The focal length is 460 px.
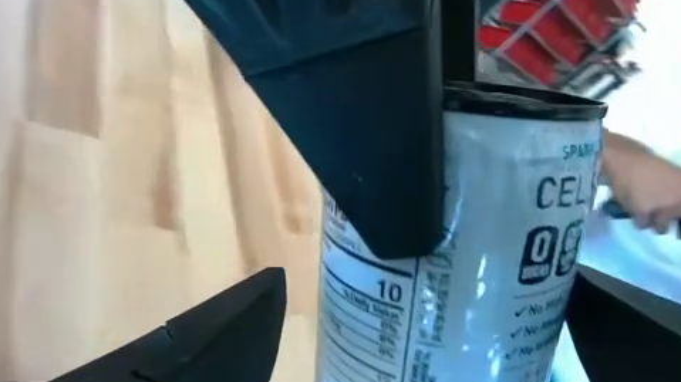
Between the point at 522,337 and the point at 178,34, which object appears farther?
the point at 178,34

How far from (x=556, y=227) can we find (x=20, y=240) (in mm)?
250

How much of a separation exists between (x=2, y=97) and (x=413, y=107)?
0.958ft

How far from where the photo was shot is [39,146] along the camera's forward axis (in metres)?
0.271

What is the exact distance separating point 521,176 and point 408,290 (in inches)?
1.04

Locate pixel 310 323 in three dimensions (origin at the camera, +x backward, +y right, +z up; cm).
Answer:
(-31.7, -2.0, -9.1)

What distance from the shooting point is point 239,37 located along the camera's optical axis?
0.199ft

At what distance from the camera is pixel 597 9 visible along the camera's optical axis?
2.104 meters

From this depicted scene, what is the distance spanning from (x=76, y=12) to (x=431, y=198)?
368 mm

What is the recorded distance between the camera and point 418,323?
7.8 cm

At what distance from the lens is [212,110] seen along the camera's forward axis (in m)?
0.381

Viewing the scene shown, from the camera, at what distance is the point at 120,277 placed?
0.255 meters

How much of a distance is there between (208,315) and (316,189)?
0.329m

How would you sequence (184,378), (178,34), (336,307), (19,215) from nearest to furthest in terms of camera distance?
(184,378) < (336,307) < (19,215) < (178,34)

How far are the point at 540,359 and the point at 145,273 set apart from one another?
0.233 meters

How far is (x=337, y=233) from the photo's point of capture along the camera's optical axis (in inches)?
3.34

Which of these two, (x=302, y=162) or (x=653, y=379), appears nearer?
(x=653, y=379)

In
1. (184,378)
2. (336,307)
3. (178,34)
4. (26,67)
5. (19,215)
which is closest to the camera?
(184,378)

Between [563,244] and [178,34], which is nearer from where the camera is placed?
[563,244]

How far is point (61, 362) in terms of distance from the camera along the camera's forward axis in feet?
0.705

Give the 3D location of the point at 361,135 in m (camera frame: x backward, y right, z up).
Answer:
(-0.067, 0.003, 0.008)

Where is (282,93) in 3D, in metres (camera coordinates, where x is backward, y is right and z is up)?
(-0.064, -0.008, 0.013)

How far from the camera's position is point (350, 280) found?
0.084 metres
